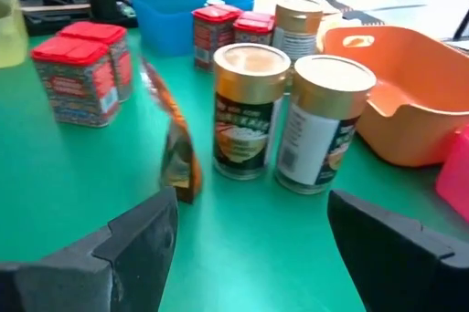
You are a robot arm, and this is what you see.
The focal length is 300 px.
Q1. Which way along the image's horizontal axis does the packet need to go to meet the jars? Select left or right.
(A) left
(B) right
A1. B

Q2. Does the width of one of the jars fall short of 70 mm?
(A) No
(B) Yes
A2. B

